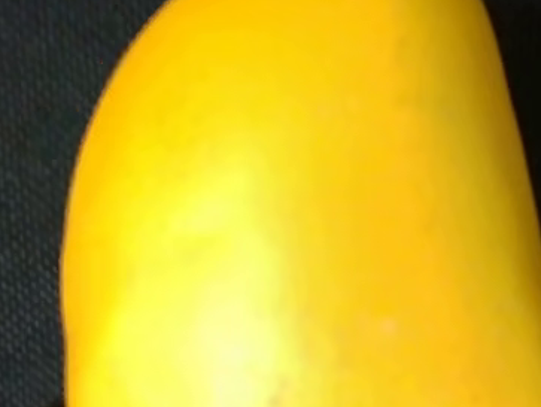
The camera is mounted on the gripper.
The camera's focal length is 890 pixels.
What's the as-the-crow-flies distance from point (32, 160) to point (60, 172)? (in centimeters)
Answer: ~0.6 centimeters
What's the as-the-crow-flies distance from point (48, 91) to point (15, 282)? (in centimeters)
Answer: ~3.8 centimeters
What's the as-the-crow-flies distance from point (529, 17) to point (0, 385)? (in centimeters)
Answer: ~12.2 centimeters
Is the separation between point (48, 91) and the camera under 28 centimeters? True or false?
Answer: true
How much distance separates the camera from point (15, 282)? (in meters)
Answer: ~0.176 meters
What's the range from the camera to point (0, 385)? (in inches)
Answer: ~7.1 inches
